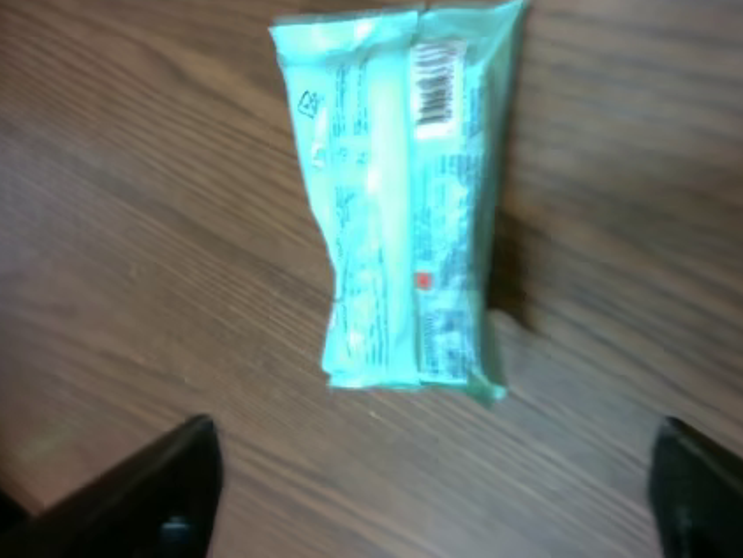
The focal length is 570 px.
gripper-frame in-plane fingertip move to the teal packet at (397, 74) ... left 1.1 centimetres, up 4.6 centimetres
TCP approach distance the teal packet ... 9.8 centimetres
